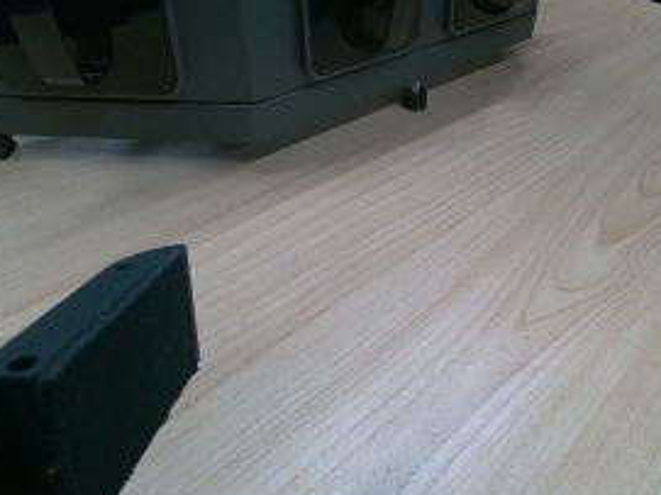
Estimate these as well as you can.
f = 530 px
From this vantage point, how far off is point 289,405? The camera is 16.1 cm from point 289,405.
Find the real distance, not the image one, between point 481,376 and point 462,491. roughly 3.9 cm
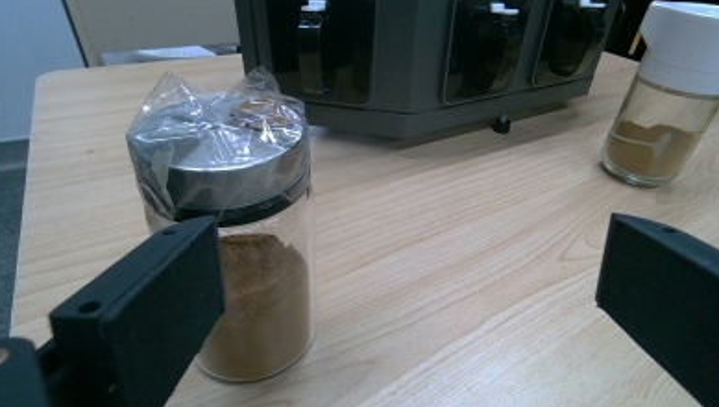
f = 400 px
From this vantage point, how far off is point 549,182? The camera is 32.6 cm from point 549,182.
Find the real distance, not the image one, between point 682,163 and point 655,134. roughly 4.0 cm
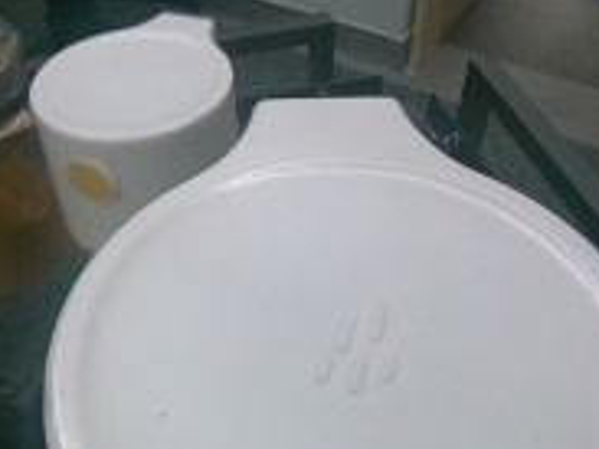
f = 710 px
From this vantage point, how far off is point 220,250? The camera is 8.4 cm from point 220,250.
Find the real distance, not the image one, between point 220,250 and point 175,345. roughly 1.4 cm
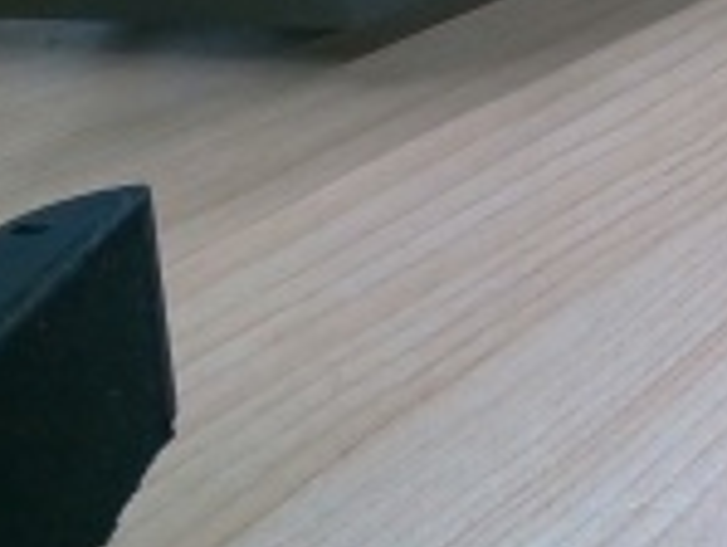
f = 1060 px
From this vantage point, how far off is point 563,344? The camera is 19.5 cm from point 563,344.
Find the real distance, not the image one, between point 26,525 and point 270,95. roughly 19.7 cm
